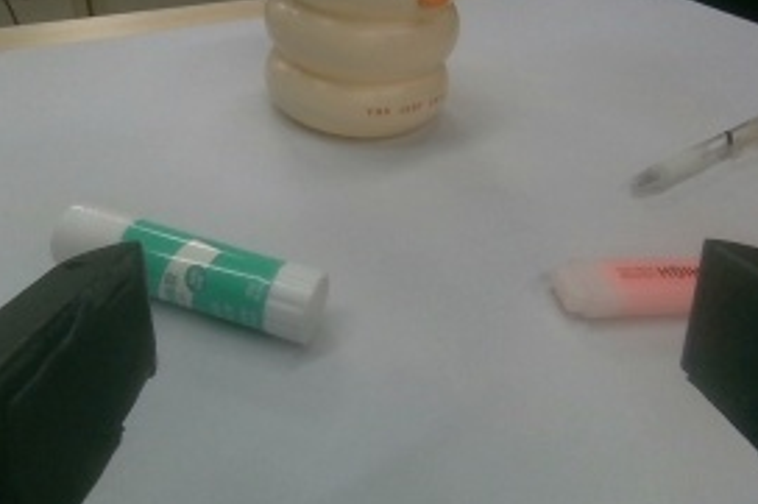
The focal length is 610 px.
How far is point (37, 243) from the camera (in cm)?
23.9
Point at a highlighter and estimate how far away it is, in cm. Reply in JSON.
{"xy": [633, 285], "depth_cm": 23.1}
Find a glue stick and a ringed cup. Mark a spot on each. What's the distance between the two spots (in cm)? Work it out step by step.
Glue stick: at (193, 274), depth ≈ 20.3 cm
Ringed cup: at (369, 20), depth ≈ 28.1 cm
Offset across the image ≈ 12.7 cm
Depth offset = 28.1 − 20.3 = 7.8 cm
Distance = √(offset across the image² + depth offset²) = √(12.7² + 7.8²) = 14.9 cm
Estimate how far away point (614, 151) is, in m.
0.339
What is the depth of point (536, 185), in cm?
30.4
